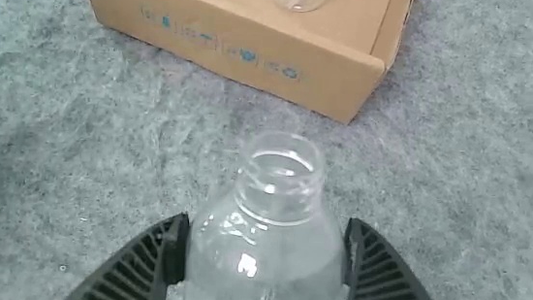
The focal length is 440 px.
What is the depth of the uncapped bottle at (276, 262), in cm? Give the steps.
Real span ≈ 4.6 cm
Edge pixels: (187, 257), (343, 267)
Span in pixels = √((343 − 187)² + (267 − 257)²) = 156 px
Depth = focal length × real span ÷ span in pixels = 440 × 4.6 ÷ 156 = 13.0 cm
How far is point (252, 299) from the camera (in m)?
0.128
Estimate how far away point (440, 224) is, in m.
0.219
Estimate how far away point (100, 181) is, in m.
0.216
